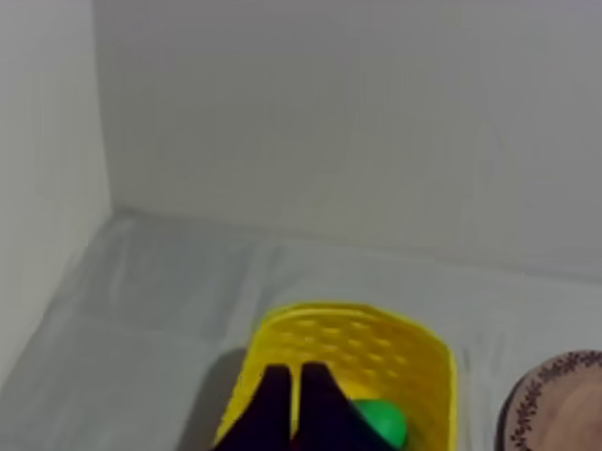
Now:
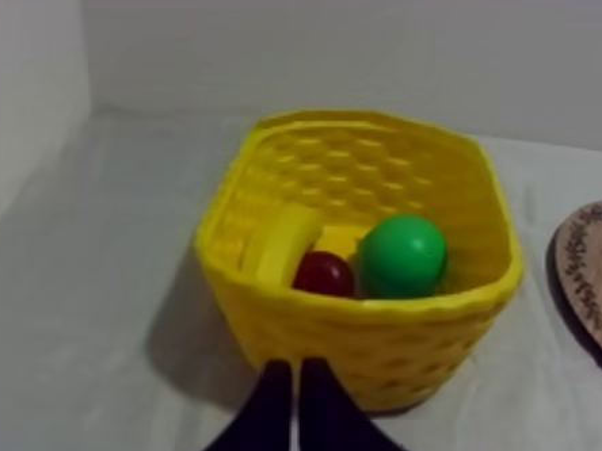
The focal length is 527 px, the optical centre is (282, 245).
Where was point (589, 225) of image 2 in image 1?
[546, 383]
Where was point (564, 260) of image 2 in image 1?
[513, 424]
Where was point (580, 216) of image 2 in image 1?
[540, 373]
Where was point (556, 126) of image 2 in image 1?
[543, 255]
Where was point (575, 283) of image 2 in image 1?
[516, 449]
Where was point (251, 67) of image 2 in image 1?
[265, 181]
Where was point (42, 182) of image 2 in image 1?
[68, 285]
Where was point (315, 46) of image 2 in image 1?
[326, 170]
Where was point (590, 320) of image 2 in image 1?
out of view
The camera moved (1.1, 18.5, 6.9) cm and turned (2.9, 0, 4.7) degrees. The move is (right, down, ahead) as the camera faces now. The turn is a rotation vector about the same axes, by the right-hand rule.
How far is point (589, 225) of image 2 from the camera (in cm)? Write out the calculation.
Same point in image 1: (546, 383)
Lens distortion: too large to triangulate
Depth by eye ≈ 47.6 cm
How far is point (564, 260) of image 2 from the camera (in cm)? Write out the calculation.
Same point in image 1: (513, 424)
Lens distortion: too large to triangulate
Depth by eye ≈ 42.7 cm
